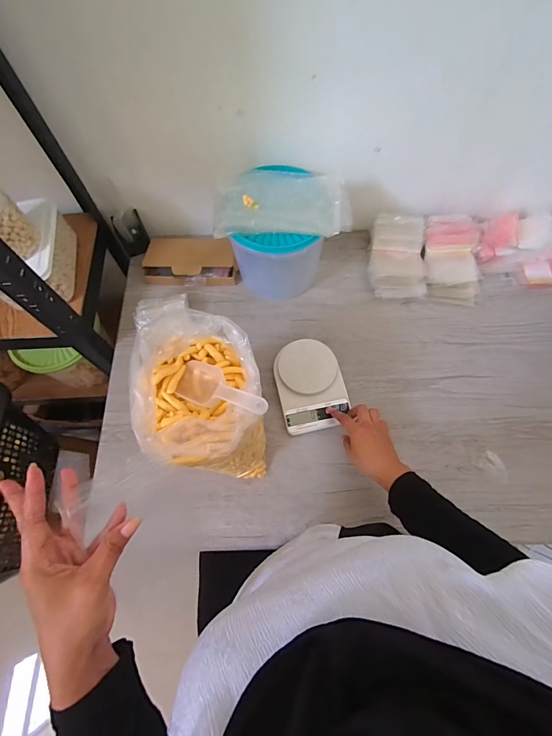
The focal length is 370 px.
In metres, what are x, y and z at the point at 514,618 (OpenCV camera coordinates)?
(0.155, 0.163, 0.238)

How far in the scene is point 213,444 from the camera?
42.2cm

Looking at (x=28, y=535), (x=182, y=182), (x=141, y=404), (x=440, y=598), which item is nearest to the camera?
(x=440, y=598)

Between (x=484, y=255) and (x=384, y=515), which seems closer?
(x=384, y=515)

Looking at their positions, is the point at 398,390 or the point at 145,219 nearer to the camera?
the point at 398,390

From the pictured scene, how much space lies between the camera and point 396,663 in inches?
8.34

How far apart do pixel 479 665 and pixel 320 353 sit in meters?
0.558

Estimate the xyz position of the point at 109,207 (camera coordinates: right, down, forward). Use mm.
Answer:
(-364, -351, 800)

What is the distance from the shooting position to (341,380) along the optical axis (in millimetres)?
726

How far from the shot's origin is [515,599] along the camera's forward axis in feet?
0.811

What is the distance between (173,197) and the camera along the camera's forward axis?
0.818 metres

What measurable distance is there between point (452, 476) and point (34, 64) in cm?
97.0

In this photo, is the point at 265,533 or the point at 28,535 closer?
the point at 28,535

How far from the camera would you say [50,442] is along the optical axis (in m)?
0.938

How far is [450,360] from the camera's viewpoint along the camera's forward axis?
29.69 inches

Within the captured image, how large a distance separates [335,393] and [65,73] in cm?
70.0

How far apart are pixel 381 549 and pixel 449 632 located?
0.076 metres

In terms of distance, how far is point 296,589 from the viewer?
29.2 cm

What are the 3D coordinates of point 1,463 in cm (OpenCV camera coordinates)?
(-53.2, 18.4, 70.8)

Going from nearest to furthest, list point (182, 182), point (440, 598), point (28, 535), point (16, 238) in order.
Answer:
point (440, 598), point (28, 535), point (16, 238), point (182, 182)

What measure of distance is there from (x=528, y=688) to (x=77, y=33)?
0.870 meters

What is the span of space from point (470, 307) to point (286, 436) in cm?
49.9

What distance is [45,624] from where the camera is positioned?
0.295 m
